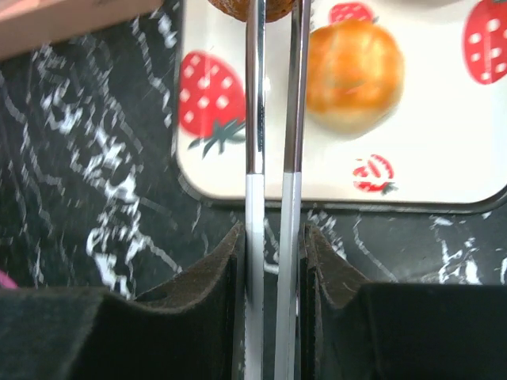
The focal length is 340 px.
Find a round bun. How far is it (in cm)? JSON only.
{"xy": [356, 58], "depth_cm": 22.2}
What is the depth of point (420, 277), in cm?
25.7
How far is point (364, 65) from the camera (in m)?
0.222
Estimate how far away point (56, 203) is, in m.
0.299
